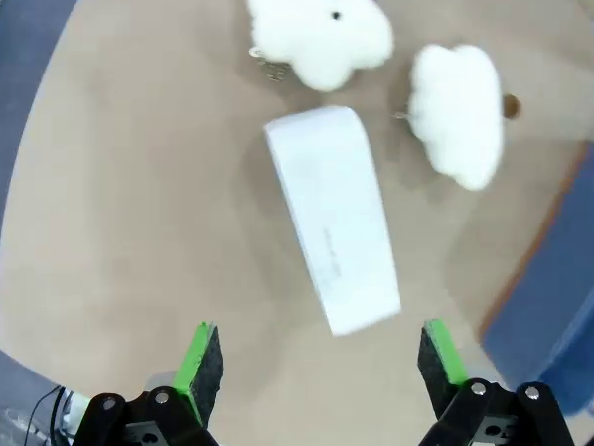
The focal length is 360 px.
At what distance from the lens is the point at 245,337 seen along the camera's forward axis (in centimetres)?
30.0

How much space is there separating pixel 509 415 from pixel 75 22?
316mm

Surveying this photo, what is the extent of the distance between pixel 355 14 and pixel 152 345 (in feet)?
0.97

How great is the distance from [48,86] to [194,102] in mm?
114

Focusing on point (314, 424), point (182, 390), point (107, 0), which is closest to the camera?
point (182, 390)

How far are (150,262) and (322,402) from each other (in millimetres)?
229

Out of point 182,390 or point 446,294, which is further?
point 446,294

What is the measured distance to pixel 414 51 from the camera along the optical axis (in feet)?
0.78

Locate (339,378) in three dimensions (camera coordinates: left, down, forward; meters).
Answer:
(-0.042, 0.158, 0.339)

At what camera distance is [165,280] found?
26.6cm

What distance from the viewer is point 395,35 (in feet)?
0.76

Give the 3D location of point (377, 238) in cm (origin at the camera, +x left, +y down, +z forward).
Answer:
(-4.6, 0.9, 20.0)

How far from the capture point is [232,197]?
0.25 metres

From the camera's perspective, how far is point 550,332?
0.24m

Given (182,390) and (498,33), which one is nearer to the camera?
(182,390)

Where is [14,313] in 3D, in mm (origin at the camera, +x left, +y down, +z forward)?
(264, 78, 252)

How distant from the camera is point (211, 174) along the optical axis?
24.6 cm

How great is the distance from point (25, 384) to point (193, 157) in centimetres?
153.7

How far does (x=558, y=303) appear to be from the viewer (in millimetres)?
247

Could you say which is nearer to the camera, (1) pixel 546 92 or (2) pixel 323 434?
(1) pixel 546 92

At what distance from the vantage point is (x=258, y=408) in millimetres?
334

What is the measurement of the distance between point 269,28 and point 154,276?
19.7cm

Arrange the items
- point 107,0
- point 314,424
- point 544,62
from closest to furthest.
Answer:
point 107,0
point 544,62
point 314,424
